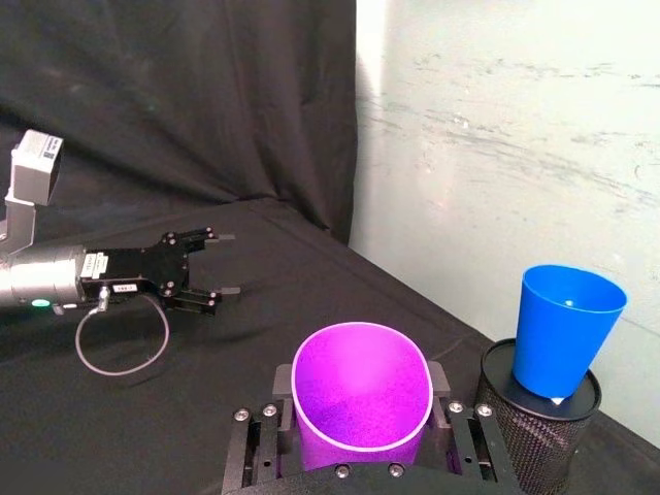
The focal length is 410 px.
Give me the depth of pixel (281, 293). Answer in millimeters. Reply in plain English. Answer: Approximately 586 millimetres.
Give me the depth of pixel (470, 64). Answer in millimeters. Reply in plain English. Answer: Approximately 739 millimetres.
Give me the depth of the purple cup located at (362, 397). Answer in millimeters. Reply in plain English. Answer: Approximately 172 millimetres.
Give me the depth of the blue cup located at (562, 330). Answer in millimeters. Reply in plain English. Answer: Approximately 258 millimetres.
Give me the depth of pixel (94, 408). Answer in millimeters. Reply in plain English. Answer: Approximately 396 millimetres.
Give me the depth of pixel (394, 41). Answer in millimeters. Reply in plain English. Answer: Approximately 892 millimetres.
